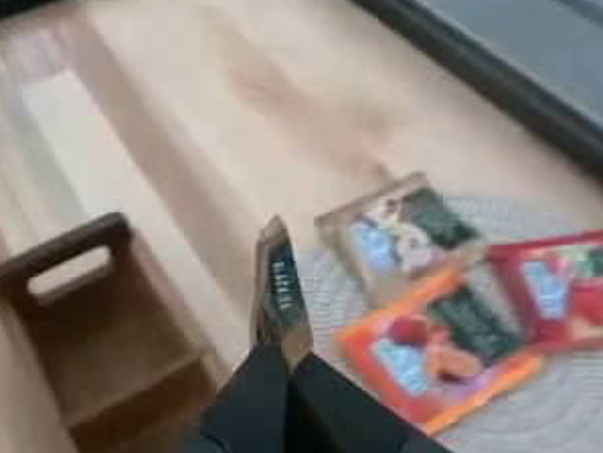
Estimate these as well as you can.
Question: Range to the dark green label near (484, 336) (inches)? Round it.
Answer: 12

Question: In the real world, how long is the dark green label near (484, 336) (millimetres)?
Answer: 39

